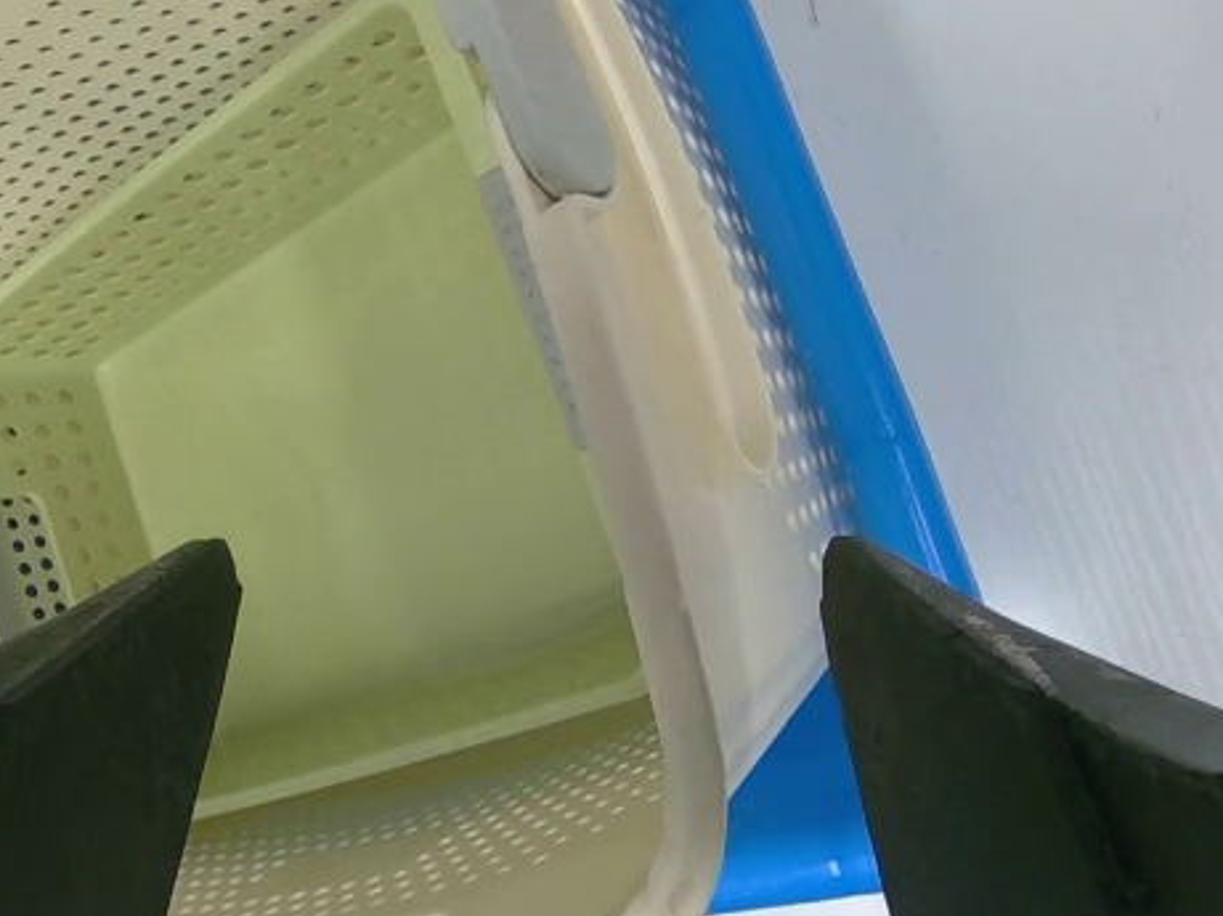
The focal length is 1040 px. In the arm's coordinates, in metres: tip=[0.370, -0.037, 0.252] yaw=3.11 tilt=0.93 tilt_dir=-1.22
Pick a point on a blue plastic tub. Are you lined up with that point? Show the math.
Blue plastic tub: at (802, 811)
Spot straight below the gripper: (833, 449)
Offset right in the picture ≈ 0.014 m, after correcting for the viewing angle (in raw pixels, the point is left of the landing spot)
Offset up in the picture ≈ -0.083 m
Picture right, in the arm's axes = (cos(yaw), sin(yaw)) = (cos(3.11), sin(3.11)) = (-1.000, 0.032)
Picture up, in the arm's axes = (-sin(yaw), cos(yaw)) = (-0.032, -1.000)
Move = offset right × picture right + offset up × picture up = 0.014 × (-1.000, 0.032) + (-0.083) × (-0.032, -1.000) = (-0.011, 0.083) m
New position = tip + move = (0.370, -0.037) + (-0.011, 0.083) = (0.359, 0.046) m
Distance to move = √((-0.011)² + 0.083²) = 0.084 m
Lined up (within 0.02 m)? 0.084 ≥ 0.02, so no
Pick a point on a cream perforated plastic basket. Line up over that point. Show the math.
Cream perforated plastic basket: at (205, 80)
Spot straight below the gripper: (833, 449)
Offset right in the picture ≈ -0.175 m
Offset up in the picture ≈ 0.121 m
Picture right, in the arm's axes = (cos(yaw), sin(yaw)) = (cos(3.11), sin(3.11)) = (-1.000, 0.032)
Picture up, in the arm's axes = (-sin(yaw), cos(yaw)) = (-0.032, -1.000)
Move = offset right × picture right + offset up × picture up = -0.175 × (-1.000, 0.032) + 0.121 × (-0.032, -1.000) = (0.171, -0.127) m
New position = tip + move = (0.370, -0.037) + (0.171, -0.127) = (0.541, -0.164) m
Distance to move = √(0.171² + (-0.127)²) = 0.213 m
Already lined up (within 0.02 m)? 0.213 ≥ 0.02, so no
